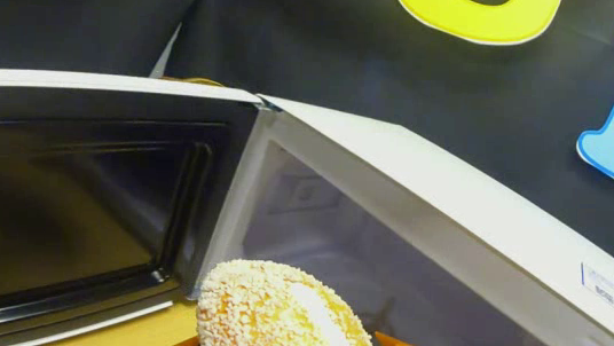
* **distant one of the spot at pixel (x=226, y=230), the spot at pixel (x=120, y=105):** the spot at pixel (x=226, y=230)
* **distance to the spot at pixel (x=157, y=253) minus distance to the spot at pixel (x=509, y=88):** -197 mm
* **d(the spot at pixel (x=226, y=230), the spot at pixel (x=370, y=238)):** 212 mm
